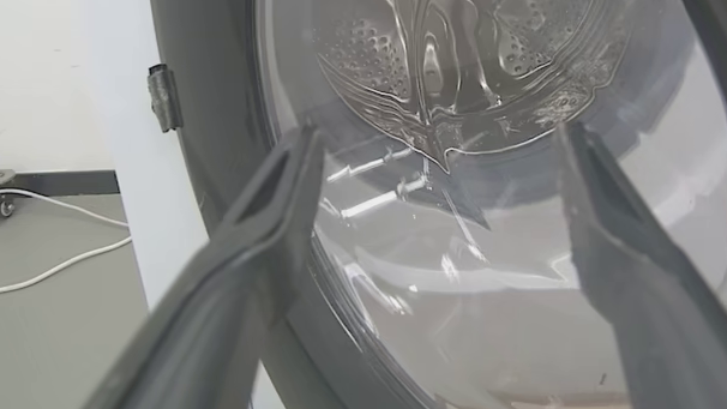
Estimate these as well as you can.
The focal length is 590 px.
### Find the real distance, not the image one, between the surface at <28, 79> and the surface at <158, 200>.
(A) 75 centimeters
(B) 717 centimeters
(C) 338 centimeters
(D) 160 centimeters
(A) 75 centimeters

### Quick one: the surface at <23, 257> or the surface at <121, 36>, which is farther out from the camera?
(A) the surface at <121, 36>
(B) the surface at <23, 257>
(B) the surface at <23, 257>

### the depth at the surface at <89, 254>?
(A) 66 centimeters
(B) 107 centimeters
(B) 107 centimeters

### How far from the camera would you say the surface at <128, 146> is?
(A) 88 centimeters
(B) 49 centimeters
(B) 49 centimeters

